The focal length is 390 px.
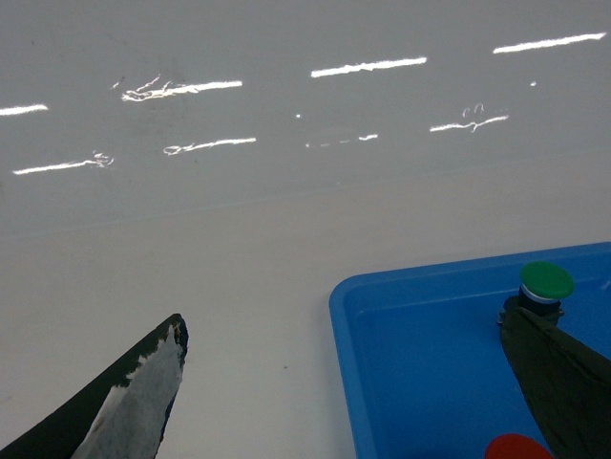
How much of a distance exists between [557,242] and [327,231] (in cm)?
26.8

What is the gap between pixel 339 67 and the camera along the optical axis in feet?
1.716

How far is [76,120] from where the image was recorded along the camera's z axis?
0.507m

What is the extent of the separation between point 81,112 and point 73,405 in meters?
0.546

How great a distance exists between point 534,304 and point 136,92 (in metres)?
0.515

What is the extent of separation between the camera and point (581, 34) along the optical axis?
0.559 metres

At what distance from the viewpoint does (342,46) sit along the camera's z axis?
0.514m

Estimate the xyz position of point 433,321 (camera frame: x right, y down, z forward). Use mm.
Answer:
(113, 78, 368)

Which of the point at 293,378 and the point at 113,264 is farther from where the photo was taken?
the point at 113,264

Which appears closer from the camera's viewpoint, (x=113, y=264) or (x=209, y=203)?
(x=113, y=264)

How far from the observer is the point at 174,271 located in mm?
460

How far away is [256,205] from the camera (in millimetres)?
558

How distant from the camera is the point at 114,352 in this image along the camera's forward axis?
37.6 centimetres

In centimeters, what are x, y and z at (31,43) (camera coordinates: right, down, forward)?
(-34.6, -24.1, 47.1)

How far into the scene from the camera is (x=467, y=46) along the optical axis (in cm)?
53.8

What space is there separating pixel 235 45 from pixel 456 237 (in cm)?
37.1

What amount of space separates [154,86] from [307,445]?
463 millimetres

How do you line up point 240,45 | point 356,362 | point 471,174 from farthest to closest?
point 471,174
point 240,45
point 356,362

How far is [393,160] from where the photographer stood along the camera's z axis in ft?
1.891

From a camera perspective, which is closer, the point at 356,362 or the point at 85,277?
the point at 356,362

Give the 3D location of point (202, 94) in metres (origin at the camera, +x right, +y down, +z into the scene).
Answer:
(-0.149, -0.195, 0.514)

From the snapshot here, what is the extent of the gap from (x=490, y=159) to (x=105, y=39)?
55.7 centimetres

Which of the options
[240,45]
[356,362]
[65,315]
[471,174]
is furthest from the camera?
[471,174]
